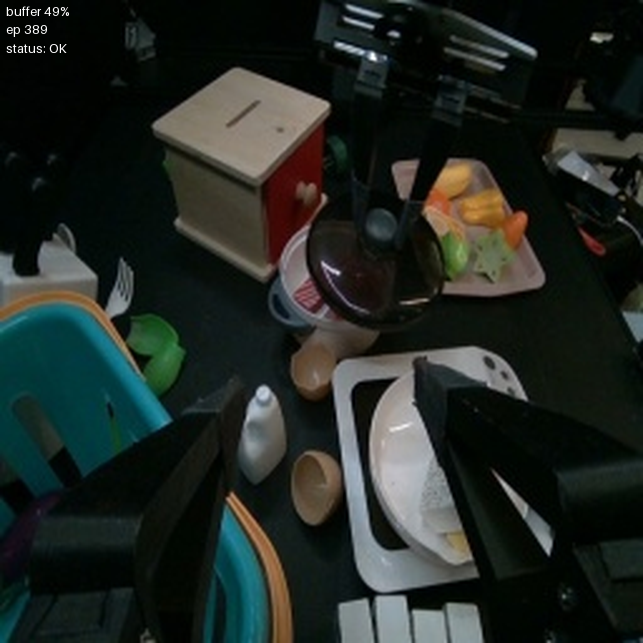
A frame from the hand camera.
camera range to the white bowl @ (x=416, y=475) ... 33.0 centimetres
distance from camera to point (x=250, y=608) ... 17.0 centimetres
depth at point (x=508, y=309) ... 49.1 centimetres
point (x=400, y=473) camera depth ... 33.1 centimetres
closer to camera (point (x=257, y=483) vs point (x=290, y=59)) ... Point (x=257, y=483)
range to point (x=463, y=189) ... 60.0 centimetres
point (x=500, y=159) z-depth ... 66.9 centimetres
